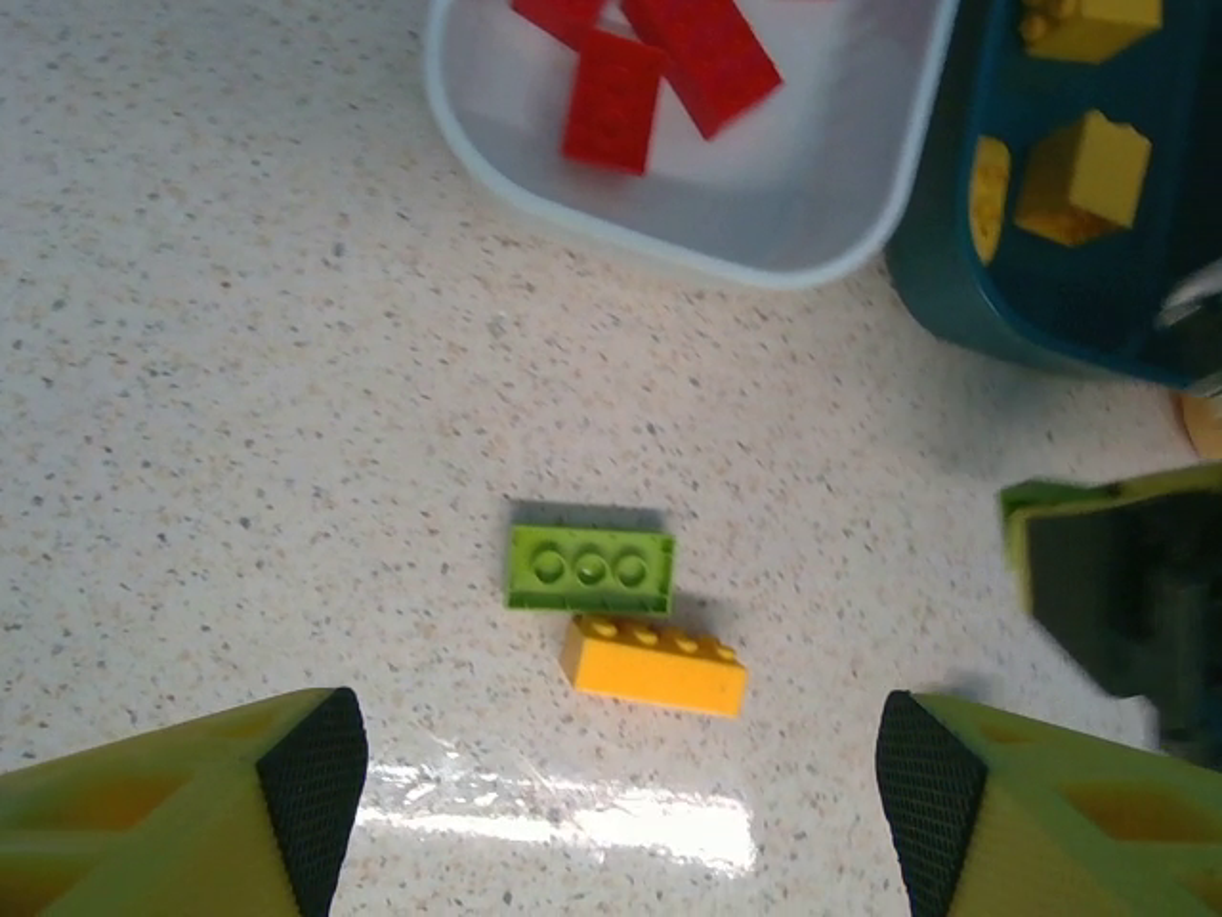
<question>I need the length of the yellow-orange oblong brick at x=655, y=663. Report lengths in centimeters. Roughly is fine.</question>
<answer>7 cm</answer>
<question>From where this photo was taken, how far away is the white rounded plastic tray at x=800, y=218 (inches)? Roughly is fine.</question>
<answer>12 in</answer>
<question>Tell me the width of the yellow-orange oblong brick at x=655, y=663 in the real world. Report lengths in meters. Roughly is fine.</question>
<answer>0.03 m</answer>
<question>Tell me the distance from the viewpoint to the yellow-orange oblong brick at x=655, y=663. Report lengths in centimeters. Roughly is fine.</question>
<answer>27 cm</answer>
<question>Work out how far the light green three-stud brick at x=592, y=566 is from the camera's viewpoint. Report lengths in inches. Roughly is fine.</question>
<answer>11 in</answer>
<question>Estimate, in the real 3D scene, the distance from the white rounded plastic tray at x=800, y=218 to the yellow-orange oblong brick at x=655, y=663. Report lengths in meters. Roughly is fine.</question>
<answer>0.19 m</answer>
